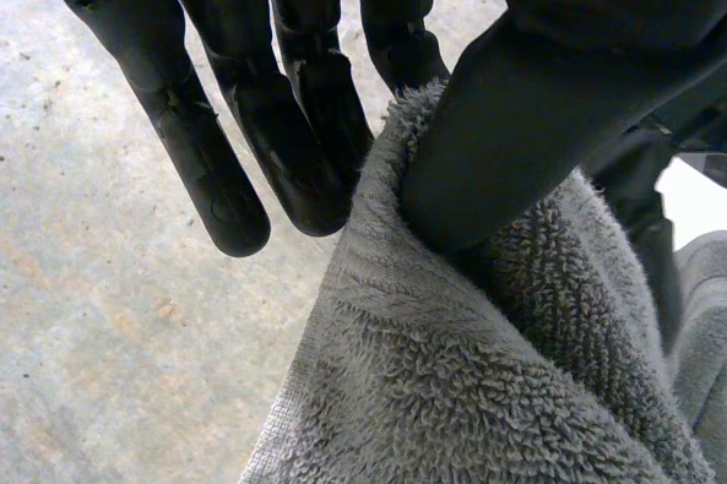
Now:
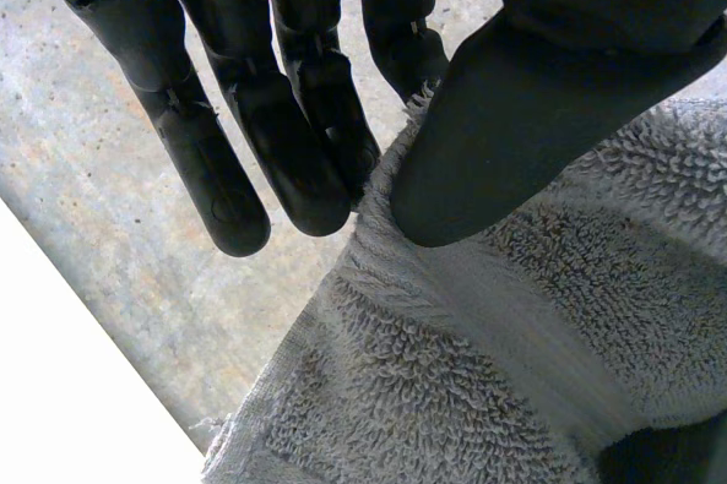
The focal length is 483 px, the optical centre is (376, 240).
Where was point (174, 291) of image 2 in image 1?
[66, 441]
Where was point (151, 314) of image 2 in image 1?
[41, 468]
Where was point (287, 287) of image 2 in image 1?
[182, 424]
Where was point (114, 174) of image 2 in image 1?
[1, 331]
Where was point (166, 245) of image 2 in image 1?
[58, 397]
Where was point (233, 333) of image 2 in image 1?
[128, 475]
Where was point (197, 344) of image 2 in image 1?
out of view
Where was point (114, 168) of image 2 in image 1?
[1, 325]
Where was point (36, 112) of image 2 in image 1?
out of view
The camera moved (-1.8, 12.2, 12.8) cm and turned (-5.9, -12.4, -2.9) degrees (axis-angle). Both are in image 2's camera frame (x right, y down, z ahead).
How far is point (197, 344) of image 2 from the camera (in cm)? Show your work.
In image 1: out of view, so can't triangulate
Depth: about 64.4 cm
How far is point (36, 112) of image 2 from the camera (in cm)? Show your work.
In image 1: out of view, so can't triangulate
Depth: about 66.4 cm
